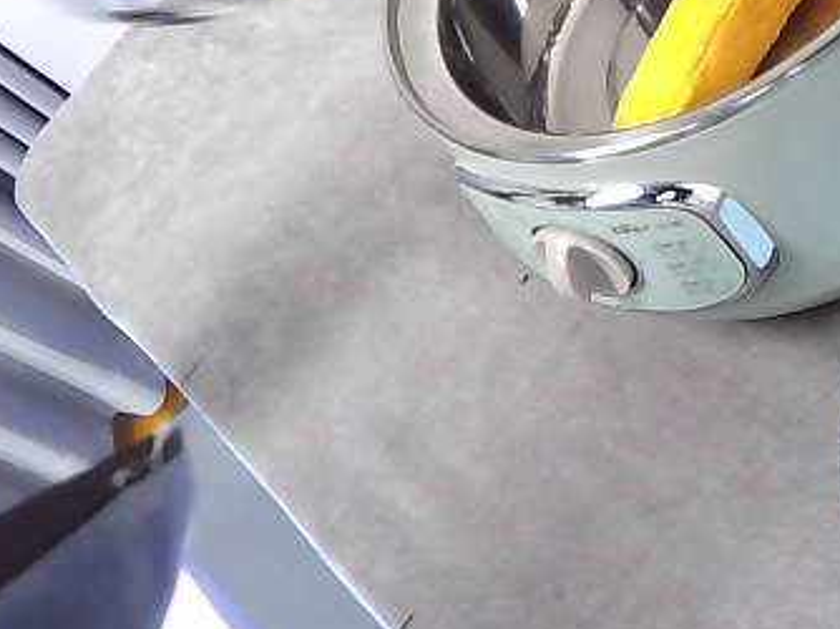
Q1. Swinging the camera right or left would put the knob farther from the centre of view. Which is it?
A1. Left

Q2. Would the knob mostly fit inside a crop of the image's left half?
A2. No

